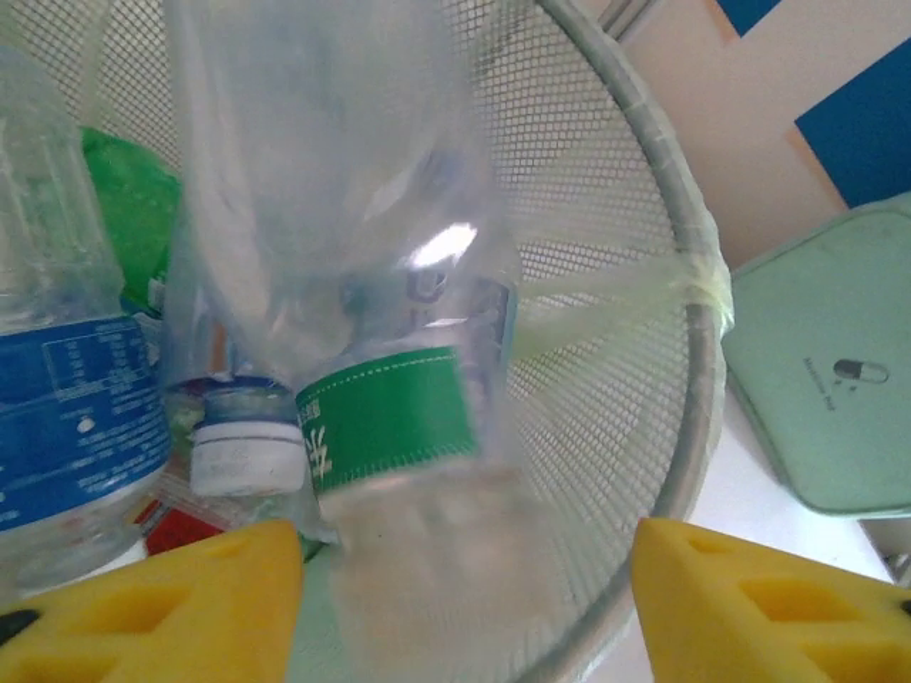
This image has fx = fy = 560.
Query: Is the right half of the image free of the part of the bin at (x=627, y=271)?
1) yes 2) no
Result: 2)
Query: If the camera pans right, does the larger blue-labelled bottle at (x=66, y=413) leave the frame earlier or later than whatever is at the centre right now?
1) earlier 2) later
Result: 1)
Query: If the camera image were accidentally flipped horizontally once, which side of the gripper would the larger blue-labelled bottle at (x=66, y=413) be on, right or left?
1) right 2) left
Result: 1)
